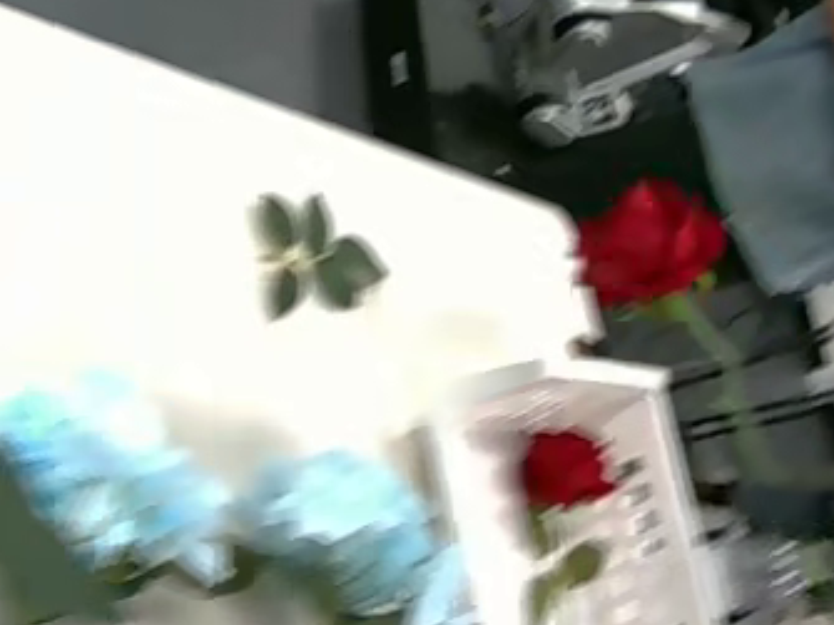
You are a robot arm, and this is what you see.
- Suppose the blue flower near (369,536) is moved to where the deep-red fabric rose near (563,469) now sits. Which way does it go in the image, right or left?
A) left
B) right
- B
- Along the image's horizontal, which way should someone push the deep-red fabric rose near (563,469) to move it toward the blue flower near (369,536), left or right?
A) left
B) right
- A
